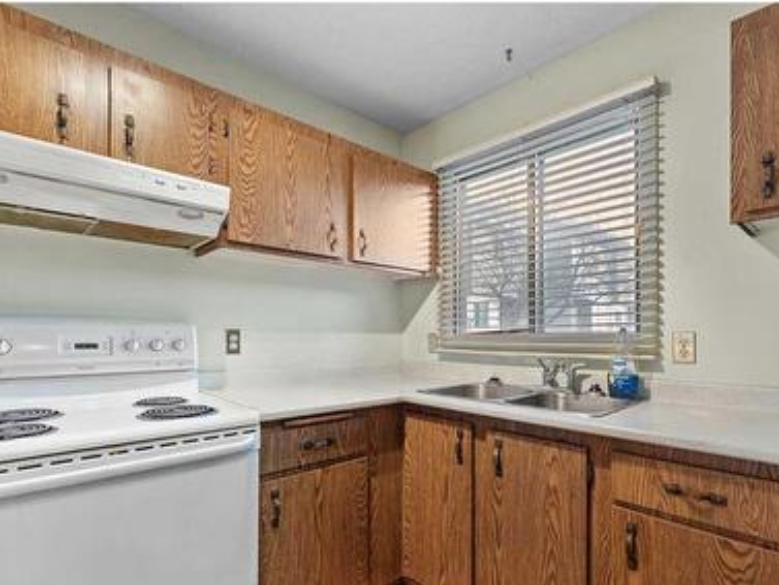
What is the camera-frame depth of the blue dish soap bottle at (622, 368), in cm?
171.9
